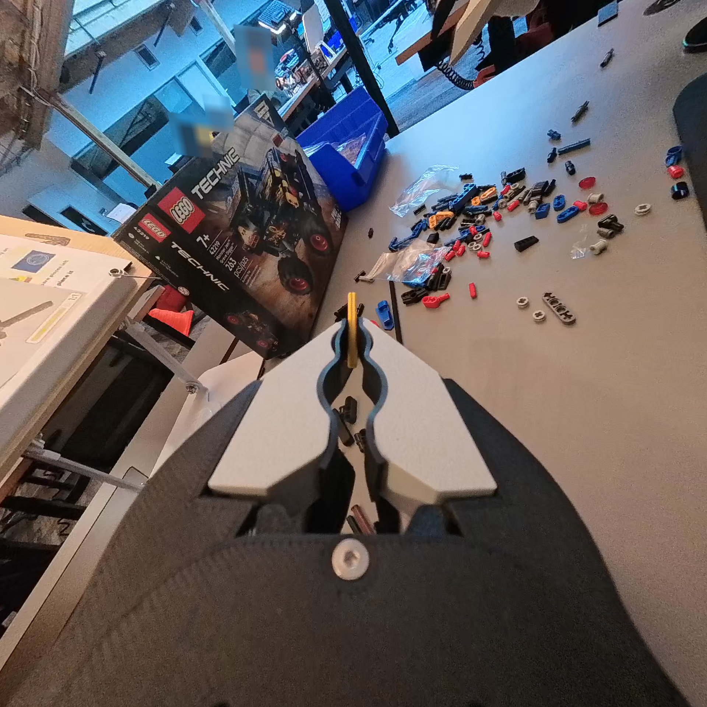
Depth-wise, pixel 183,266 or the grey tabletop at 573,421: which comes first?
The grey tabletop at 573,421.

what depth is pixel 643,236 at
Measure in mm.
195mm.

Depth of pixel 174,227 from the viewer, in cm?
24.4cm.

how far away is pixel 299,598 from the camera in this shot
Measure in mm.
45mm.

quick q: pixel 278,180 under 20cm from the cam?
No.

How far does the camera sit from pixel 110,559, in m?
0.053m.

